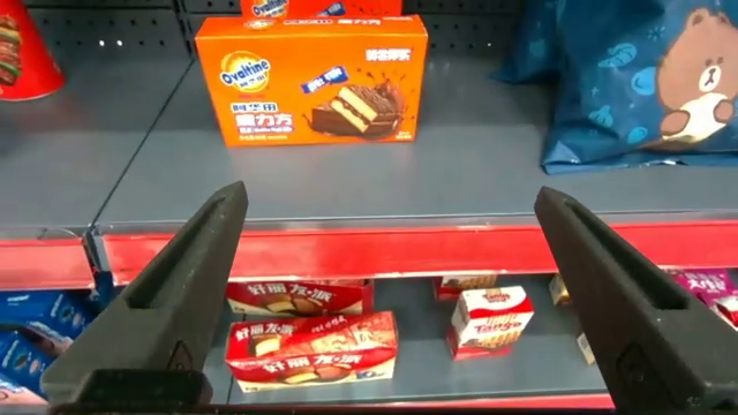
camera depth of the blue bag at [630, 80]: 29 cm
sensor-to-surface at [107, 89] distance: 42 cm
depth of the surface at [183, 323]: 8 cm
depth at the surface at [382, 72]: 32 cm
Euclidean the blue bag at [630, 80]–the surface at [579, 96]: 4 cm
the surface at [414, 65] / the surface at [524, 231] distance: 16 cm
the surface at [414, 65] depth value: 32 cm
